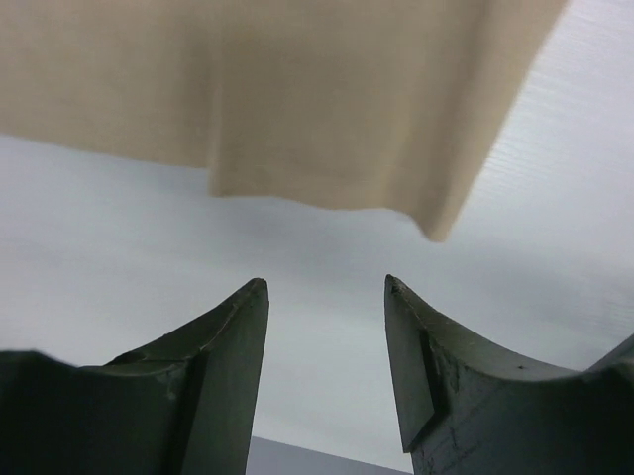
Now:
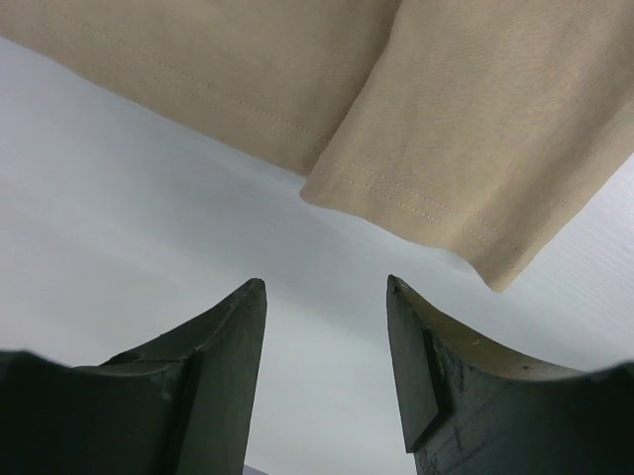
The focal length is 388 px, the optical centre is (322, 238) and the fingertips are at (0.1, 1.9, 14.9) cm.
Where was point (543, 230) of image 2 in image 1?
[462, 164]
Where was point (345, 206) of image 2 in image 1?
[252, 190]
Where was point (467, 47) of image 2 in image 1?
out of view
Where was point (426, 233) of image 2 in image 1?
[349, 196]
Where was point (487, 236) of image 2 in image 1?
[415, 184]
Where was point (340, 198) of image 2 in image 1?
[242, 183]
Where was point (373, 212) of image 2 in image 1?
[286, 189]
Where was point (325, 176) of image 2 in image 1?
[217, 165]
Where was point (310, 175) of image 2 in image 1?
[209, 167]
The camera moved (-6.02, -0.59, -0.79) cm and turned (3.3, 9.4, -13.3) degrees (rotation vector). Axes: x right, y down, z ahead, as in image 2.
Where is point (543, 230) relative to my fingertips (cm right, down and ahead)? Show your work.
In image 1: (462, 164)
Lens distortion: small
With the camera's turn undone = (462, 164) rotated by (-3.3, -9.4, 13.3) degrees = (403, 215)
Parallax in x = 403 - 543 = -140 px
Pixels from centre = 403 - 322 = 81 px
Depth = (focal length · move right - pixels from centre · move ahead) / parallax = (388 · (-6.02) - 81 · (-0.79)) / (-140) = (-2335.76 - (-63.99)) / (-140) = -2271.77 / (-140) = 16.2 cm
Right of the camera = (x - centre x) · depth / focal length = (543 - 322) · 16.2 / 388 = 9.2 cm
Down from the camera = (y - centre y) · depth / focal length = (230 - 238) · 16.2 / 388 = -0.3 cm
Offset = (right, down, depth) - fingertips = (9.2, -0.3, 16.2) - (0.1, 1.9, 14.9) = (9.1, -2.2, 1.3) cm
Is that point where the fingertips would close? no
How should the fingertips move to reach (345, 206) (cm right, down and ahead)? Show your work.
In image 1: (252, 190)
Lens distortion: small
With the camera's turn undone = (252, 190) rotated by (-3.3, -9.4, 13.3) degrees = (196, 188)
Parallax in x = 196 - 345 = -149 px
Pixels from centre = 196 - 322 = -126 px
Depth = (focal length · move right - pixels from centre · move ahead) / parallax = (388 · (-6.02) - (-126) · (-0.79)) / (-149) = (-2335.76 - 99.54) / (-149) = -2435.3 / (-149) = 16.3 cm
Right of the camera = (x - centre x) · depth / focal length = (345 - 322) · 16.3 / 388 = 1.0 cm
Down from the camera = (y - centre y) · depth / focal length = (206 - 238) · 16.3 / 388 = -1.3 cm
Offset = (right, down, depth) - fingertips = (1.0, -1.3, 16.3) - (0.1, 1.9, 14.9) = (0.9, -3.2, 1.4) cm
Is that point where the fingertips would close? no
